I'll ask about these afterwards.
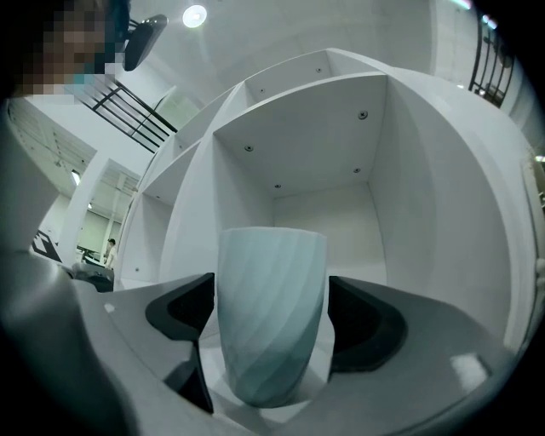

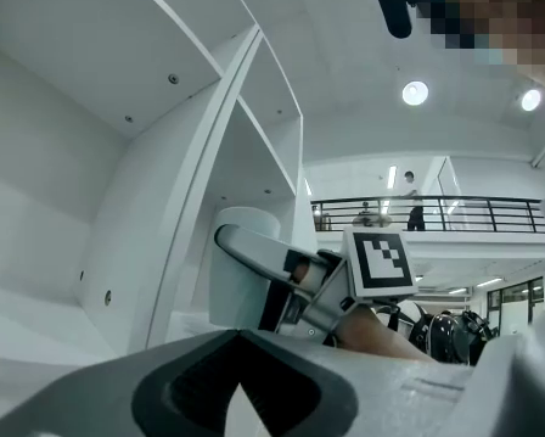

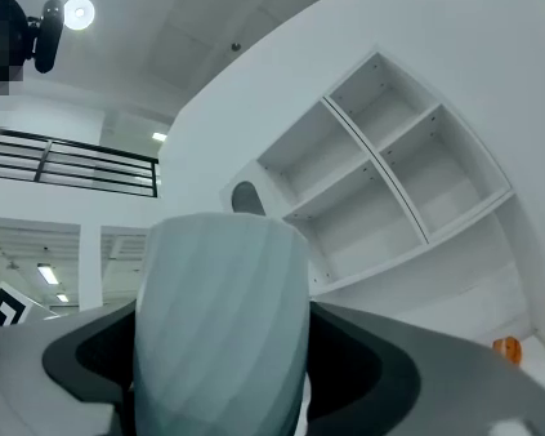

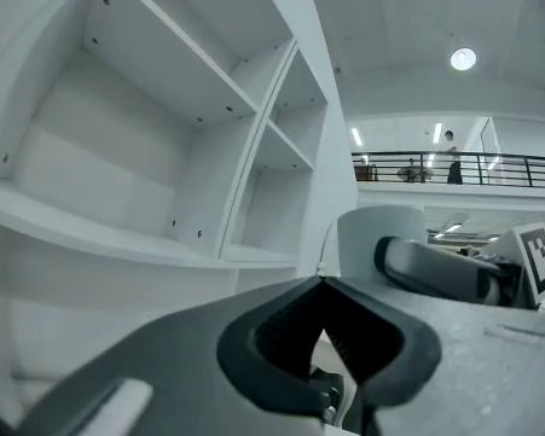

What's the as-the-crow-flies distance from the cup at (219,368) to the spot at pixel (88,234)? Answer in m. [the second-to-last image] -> 2.132 m
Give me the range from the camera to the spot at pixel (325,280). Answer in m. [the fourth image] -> 0.106 m
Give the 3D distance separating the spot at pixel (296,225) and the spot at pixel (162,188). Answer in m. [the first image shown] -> 0.409 m
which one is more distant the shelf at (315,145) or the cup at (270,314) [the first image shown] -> The shelf
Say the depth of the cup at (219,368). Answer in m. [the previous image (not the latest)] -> 0.060 m
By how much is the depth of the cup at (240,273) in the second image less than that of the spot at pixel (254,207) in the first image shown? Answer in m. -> 0.098 m
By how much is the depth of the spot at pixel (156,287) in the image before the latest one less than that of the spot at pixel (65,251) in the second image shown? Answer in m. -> 0.098 m
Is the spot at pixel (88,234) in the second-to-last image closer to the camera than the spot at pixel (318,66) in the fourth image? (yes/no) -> No
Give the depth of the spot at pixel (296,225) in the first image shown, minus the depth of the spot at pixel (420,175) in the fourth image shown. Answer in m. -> -3.157 m
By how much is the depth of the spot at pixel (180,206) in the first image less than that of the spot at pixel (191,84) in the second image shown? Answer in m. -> 0.063 m
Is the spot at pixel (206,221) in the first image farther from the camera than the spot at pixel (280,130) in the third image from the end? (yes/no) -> No
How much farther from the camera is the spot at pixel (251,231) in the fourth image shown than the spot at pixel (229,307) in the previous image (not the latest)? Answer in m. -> 0.610 m
